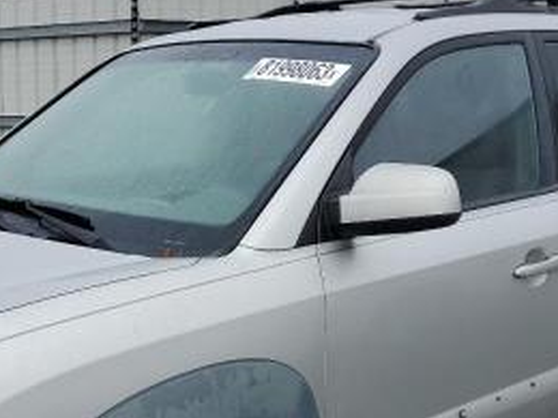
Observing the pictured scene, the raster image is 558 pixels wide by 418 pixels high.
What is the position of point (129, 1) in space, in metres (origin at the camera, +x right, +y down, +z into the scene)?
(-1.54, -2.13, 11.52)

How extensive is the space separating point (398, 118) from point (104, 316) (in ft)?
3.94

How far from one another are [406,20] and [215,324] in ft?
4.47

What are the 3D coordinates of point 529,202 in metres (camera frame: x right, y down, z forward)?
(0.78, -0.02, 3.57)

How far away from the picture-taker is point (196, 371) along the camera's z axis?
8.24ft

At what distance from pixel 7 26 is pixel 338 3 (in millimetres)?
9402

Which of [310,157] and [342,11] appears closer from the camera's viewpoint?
[310,157]

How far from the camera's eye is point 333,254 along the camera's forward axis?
289 centimetres

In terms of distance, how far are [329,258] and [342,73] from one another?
60 cm

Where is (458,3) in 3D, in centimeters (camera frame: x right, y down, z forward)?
(61, -71, 399)

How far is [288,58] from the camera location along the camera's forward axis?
335cm

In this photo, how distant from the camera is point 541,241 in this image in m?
3.51

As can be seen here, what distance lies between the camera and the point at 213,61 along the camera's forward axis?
3538 millimetres

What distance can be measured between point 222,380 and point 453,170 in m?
1.17

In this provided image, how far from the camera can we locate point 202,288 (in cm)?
261

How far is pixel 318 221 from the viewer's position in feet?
9.47

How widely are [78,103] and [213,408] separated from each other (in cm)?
162

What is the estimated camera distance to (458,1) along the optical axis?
14.0 ft

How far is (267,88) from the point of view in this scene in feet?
10.7
